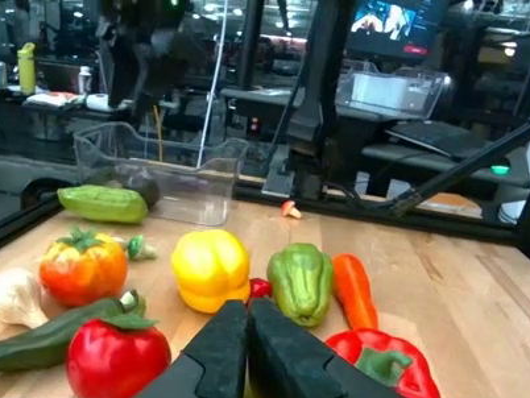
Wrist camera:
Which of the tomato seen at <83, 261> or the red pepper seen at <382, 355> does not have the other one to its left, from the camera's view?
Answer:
the tomato
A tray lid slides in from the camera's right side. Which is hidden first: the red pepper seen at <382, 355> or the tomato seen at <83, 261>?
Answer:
the red pepper
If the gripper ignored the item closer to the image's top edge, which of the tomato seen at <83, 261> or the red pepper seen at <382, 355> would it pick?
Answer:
the red pepper
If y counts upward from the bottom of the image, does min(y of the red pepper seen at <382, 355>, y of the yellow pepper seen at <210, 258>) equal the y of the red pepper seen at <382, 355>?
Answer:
yes
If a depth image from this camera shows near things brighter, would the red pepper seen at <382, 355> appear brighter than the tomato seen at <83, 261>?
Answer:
yes
